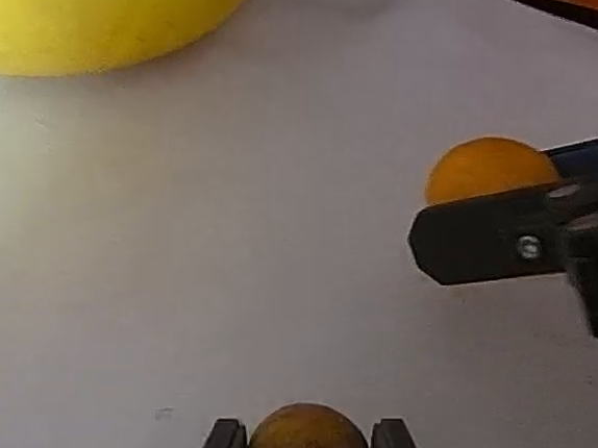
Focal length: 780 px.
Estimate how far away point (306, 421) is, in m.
0.136
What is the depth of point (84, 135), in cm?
26.8
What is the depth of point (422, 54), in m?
0.326
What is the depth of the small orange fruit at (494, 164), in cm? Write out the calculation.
Physical size ≈ 2.9 cm
Edges: (428, 176), (546, 155)
Size in pixels = √((546 − 428)² + (176 − 155)²) = 120 px
Depth = focal length × physical size / size in pixels = 780 × 2.9 / 120 = 18.9 cm
